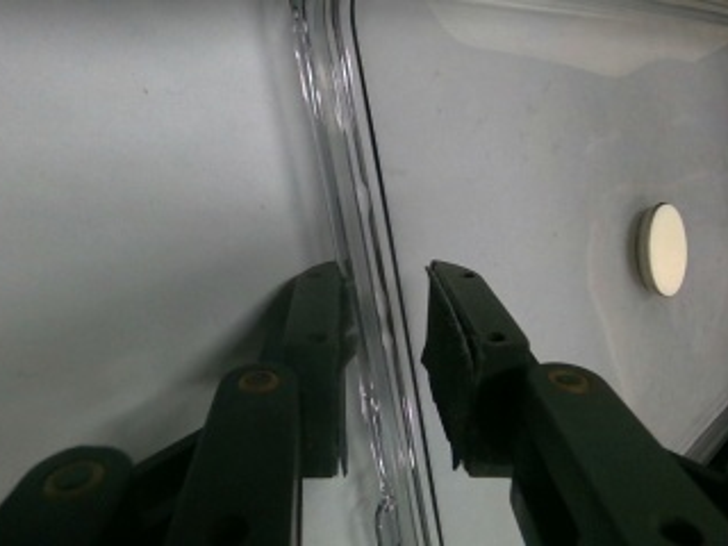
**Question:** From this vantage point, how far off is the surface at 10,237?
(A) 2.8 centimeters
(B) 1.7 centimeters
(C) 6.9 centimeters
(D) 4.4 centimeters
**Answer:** (C) 6.9 centimeters

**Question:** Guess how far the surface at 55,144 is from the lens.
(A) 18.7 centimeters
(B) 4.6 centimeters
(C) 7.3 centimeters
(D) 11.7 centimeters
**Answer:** (C) 7.3 centimeters

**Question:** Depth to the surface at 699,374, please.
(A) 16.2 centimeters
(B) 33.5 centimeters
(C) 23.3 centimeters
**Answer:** (C) 23.3 centimeters

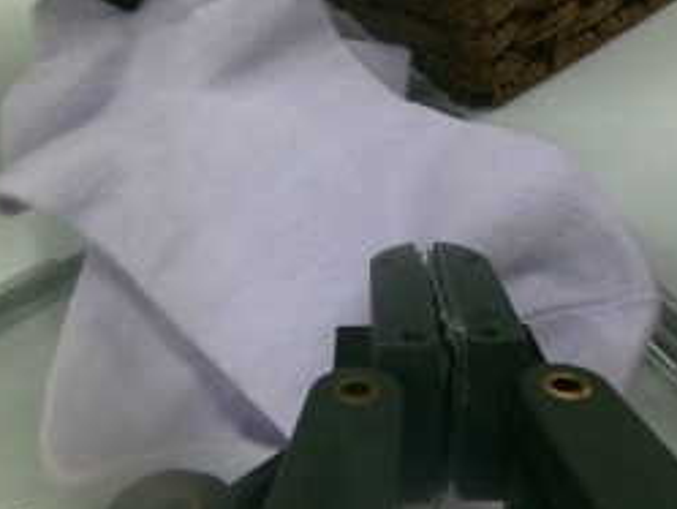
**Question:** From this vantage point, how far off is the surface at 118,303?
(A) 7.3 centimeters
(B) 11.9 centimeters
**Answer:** (B) 11.9 centimeters

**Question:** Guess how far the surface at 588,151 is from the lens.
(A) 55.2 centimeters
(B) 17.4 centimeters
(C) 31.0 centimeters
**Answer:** (B) 17.4 centimeters

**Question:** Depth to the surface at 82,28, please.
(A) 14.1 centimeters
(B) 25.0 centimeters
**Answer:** (A) 14.1 centimeters

